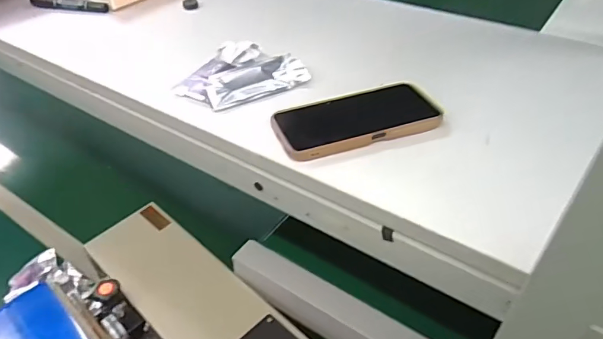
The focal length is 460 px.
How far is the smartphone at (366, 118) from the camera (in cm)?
48.1
